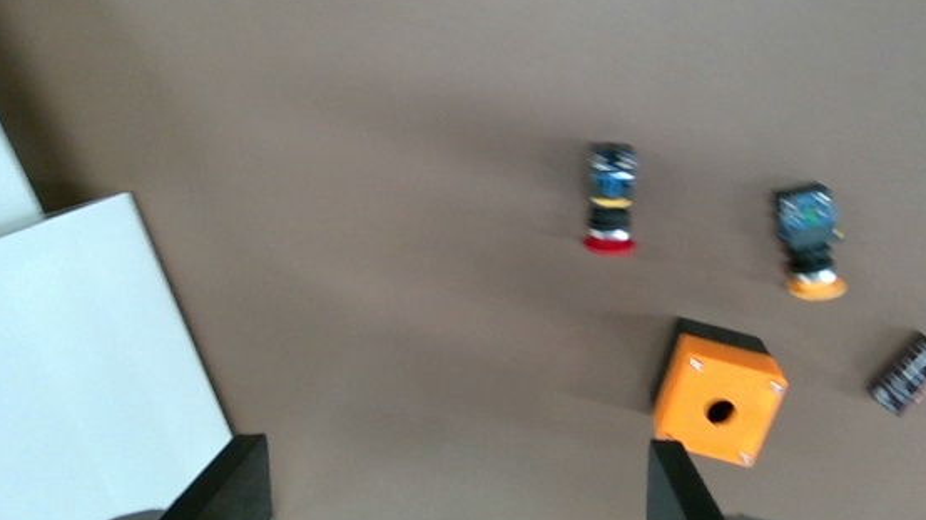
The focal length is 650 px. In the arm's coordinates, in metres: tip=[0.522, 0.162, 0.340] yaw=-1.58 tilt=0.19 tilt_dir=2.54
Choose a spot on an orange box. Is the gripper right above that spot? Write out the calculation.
Orange box: at (724, 385)
Where the gripper would land: (537, 175)
Error right in the picture ≈ 0.138 m
Error up in the picture ≈ -0.141 m
Picture right, in the arm's axes = (cos(yaw), sin(yaw)) = (cos(-1.58), sin(-1.58)) = (-0.009, -1.000)
Picture up, in the arm's axes = (-sin(yaw), cos(yaw)) = (1.000, -0.009)
Move = error right × picture right + error up × picture up = 0.138 × (-0.009, -1.000) + (-0.141) × (1.000, -0.009) = (-0.142, -0.137) m
New position = tip + move = (0.522, 0.162) + (-0.142, -0.137) = (0.380, 0.025) m
Distance to move = √((-0.142)² + (-0.137)²) = 0.197 m
Lined up (within 0.02 m)? 0.197 ≥ 0.02, so no
